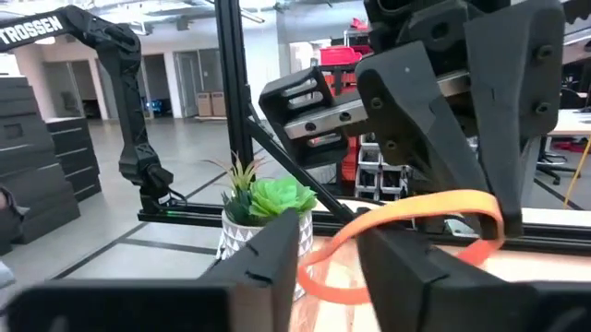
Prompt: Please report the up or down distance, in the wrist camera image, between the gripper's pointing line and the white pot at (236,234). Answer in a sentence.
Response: The TCP, moving up or down in the tool frame to center on the white pot, needs to go 16.1 cm down.

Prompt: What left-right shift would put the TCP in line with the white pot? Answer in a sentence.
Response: The arm's lateral step to align the jaws with the white pot is 8.9 cm left.

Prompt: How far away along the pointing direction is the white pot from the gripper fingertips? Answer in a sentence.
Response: Looking down the gripper's axis, the fingertips are behind the white pot by 23.6 cm.

